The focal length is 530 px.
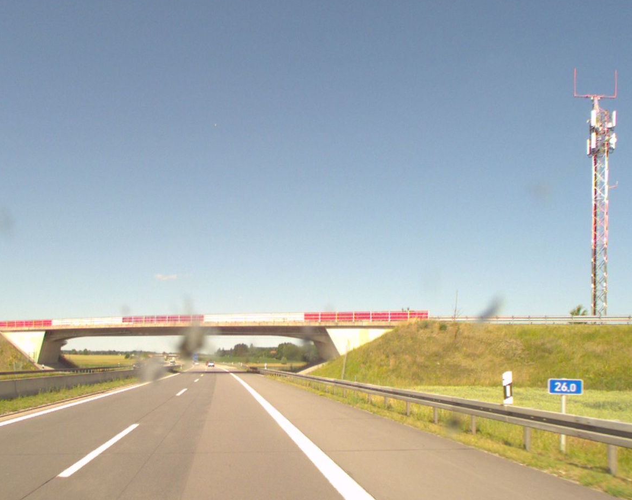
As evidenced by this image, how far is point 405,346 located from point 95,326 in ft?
148

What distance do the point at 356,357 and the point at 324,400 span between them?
32.3 metres

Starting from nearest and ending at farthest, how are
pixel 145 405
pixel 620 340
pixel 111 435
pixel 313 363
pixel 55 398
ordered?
1. pixel 111 435
2. pixel 145 405
3. pixel 55 398
4. pixel 620 340
5. pixel 313 363

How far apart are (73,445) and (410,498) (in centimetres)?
637

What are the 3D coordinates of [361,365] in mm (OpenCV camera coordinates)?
(3952, 10367, 48630)

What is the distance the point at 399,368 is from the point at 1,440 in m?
40.7

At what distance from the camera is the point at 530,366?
151 feet

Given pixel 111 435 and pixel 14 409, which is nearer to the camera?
pixel 111 435

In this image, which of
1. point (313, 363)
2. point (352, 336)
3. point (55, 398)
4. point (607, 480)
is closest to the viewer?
point (607, 480)

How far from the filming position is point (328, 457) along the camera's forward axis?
7.96 meters

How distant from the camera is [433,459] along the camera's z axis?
26.4ft

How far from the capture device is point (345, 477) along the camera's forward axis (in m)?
6.78

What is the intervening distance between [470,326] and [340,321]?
1325 centimetres

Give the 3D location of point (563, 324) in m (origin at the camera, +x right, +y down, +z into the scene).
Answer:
(21.30, 6.86, 51.15)

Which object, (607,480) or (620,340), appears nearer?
(607,480)

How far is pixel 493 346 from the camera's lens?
161ft

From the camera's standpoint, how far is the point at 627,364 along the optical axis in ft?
143

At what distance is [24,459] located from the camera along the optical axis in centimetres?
727

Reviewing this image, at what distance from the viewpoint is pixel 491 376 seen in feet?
146

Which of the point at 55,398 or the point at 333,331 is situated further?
the point at 333,331

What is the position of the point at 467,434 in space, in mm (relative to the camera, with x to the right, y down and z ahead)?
(2922, 3573, 10594)

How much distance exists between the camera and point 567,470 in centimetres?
736

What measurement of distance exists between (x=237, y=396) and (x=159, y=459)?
50.4ft
